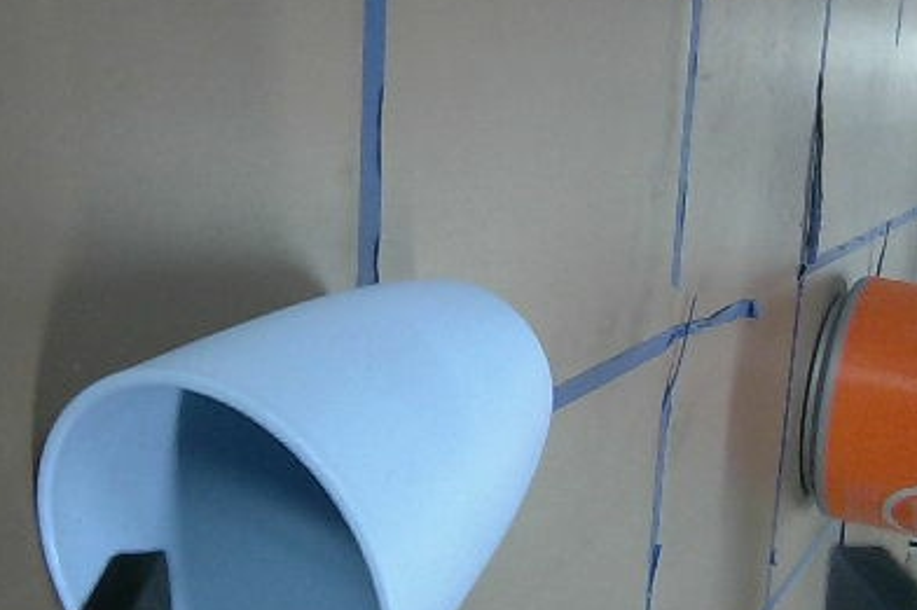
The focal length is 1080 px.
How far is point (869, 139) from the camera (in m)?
0.827
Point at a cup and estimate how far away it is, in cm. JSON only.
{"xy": [323, 463], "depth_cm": 17.7}
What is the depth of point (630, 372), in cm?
46.6
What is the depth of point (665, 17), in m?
0.456
